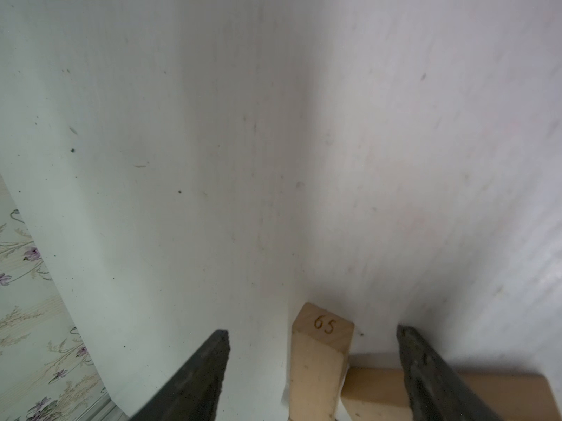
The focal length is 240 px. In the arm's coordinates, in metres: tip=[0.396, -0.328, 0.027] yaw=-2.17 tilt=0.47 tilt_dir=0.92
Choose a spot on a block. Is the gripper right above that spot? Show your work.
Block: pixel (322, 332)
Going straight down, the gripper lands at: (319, 335)
Offset right in the image: about 0.000 m
Offset up in the image: about 0.000 m
Image right, in the arm's axes = (cos(yaw), sin(yaw)) = (cos(-2.17), sin(-2.17)) = (-0.564, -0.826)
Image up, in the arm's axes = (-sin(yaw), cos(yaw)) = (0.826, -0.564)
Move = offset right * image right + offset up * image up = 0.000 * (-0.564, -0.826) + 0.000 * (0.826, -0.564) = (0.000, 0.000) m
New position = tip + move = (0.396, -0.328) + (0.000, 0.000) = (0.396, -0.328) m
Distance to move = sqrt(0.000^2 + 0.000^2) = 0.000 m
Lined up (within 0.02 m)? 0.000 < 0.02, so yes
